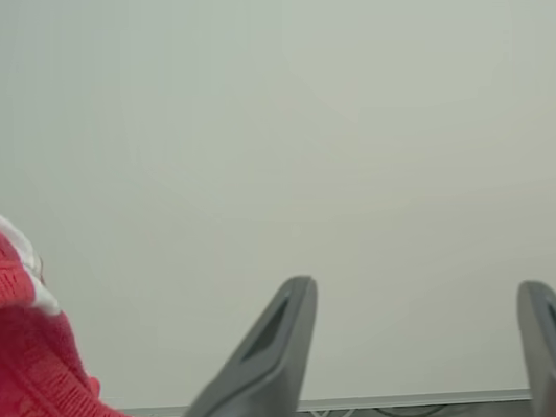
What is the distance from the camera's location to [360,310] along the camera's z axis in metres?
0.678

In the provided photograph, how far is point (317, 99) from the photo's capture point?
1.982 feet

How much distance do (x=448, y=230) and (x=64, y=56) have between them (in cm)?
47.8

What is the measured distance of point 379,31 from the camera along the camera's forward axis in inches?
22.16

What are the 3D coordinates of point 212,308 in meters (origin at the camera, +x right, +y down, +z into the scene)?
(-0.086, 0.137, 0.730)

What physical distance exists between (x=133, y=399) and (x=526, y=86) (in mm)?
704

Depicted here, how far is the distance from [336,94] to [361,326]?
12.00 inches

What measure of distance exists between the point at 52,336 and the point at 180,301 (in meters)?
0.540

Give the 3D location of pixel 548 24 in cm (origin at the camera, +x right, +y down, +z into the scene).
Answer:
(28.2, -20.1, 51.3)

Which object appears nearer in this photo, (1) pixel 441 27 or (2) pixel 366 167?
(1) pixel 441 27

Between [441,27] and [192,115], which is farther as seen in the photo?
[192,115]

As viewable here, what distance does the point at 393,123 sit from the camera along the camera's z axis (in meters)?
0.589

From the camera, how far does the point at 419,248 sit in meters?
0.628

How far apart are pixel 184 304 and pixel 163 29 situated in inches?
13.43

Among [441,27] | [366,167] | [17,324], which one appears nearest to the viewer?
[17,324]

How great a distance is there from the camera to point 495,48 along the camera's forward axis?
534 millimetres

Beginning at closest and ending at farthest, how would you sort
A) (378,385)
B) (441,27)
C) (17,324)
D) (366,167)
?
(17,324)
(441,27)
(366,167)
(378,385)

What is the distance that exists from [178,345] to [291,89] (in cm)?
39.4

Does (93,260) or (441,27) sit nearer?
(441,27)

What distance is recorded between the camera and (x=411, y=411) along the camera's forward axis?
2.583ft

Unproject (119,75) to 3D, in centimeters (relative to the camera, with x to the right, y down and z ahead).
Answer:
(-16.9, -14.5, 65.5)

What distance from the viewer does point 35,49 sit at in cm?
67.0

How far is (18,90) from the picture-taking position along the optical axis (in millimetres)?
692
